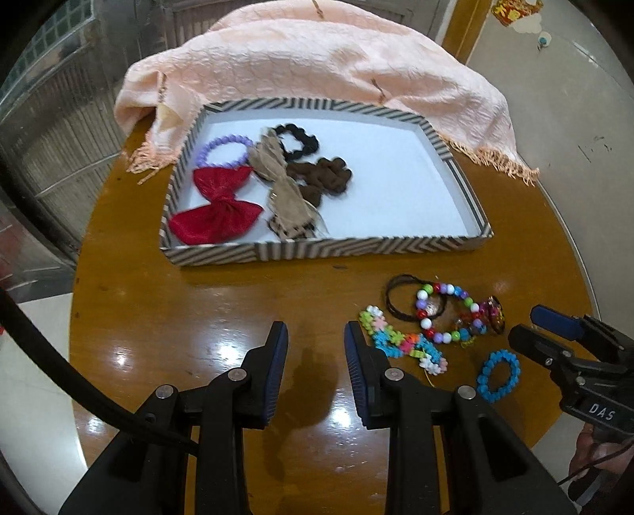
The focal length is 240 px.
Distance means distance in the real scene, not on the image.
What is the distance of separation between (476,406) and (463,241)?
20.2 centimetres

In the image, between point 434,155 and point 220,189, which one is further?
point 434,155

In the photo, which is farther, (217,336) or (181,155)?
(181,155)

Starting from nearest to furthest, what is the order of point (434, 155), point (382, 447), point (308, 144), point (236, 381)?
point (236, 381)
point (382, 447)
point (308, 144)
point (434, 155)

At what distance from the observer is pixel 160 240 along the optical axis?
16.2cm

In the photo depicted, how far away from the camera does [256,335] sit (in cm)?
18.2

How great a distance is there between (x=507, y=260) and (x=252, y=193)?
12.96 inches

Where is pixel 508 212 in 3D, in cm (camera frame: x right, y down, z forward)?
(31.3, -8.8, 30.1)

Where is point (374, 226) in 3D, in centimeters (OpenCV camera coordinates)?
(5.7, -4.0, 24.0)

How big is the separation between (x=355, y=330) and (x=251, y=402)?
0.060 meters

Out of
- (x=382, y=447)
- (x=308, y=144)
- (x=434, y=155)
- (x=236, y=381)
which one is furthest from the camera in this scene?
(x=434, y=155)

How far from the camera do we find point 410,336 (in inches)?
7.37

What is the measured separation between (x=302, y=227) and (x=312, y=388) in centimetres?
12.8

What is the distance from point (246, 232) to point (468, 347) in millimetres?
242

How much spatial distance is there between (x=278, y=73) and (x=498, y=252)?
39.6 centimetres

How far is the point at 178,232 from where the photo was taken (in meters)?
0.176

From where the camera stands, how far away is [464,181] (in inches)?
10.04

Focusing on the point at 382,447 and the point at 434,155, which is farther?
the point at 434,155

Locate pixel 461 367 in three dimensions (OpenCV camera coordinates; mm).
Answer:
(137, 96, 188)

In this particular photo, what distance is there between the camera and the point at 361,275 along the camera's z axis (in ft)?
0.713

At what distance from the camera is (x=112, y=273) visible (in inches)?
7.22

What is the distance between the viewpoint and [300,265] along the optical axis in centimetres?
21.3

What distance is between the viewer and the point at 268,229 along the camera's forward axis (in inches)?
8.67
